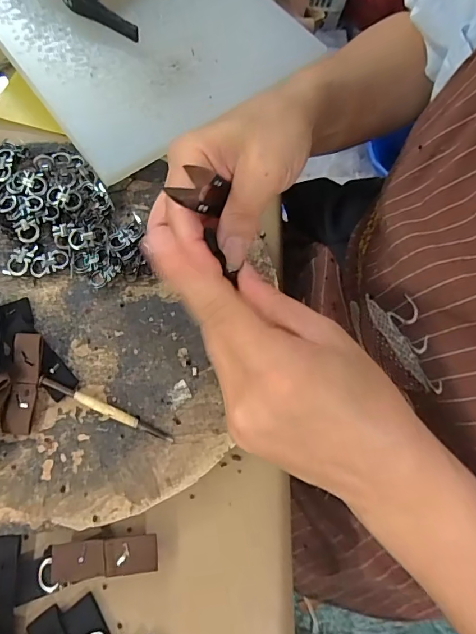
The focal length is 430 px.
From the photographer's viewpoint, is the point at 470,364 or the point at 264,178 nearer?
the point at 264,178

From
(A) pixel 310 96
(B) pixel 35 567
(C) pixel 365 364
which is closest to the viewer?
(C) pixel 365 364

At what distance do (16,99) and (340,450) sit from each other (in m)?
0.41

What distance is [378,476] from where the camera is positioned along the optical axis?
0.21 m

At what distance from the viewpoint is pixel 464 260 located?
0.23 metres

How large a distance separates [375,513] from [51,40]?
43.6 cm

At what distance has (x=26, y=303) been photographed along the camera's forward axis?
0.998 feet

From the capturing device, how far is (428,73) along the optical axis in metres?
0.33

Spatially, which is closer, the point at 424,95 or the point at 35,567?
the point at 35,567

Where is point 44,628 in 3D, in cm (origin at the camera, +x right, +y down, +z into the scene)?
(-11.4, 17.4, 27.3)

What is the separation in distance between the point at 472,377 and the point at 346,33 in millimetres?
1620

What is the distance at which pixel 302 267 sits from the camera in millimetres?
410

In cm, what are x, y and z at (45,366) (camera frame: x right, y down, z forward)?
(-13.3, 3.1, 28.9)

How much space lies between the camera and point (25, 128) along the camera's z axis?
0.37 meters

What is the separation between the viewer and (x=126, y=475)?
0.29 metres

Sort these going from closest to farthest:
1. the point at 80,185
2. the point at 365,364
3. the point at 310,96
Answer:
the point at 365,364
the point at 310,96
the point at 80,185

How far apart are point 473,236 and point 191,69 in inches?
11.03

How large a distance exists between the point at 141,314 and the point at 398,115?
0.845 ft

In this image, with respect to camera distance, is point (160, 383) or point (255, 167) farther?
point (160, 383)

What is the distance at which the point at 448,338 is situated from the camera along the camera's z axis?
253 millimetres

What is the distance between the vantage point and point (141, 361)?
306mm

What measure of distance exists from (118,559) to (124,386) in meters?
0.10

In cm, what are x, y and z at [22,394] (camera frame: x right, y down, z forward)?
(-14.4, 4.9, 28.2)
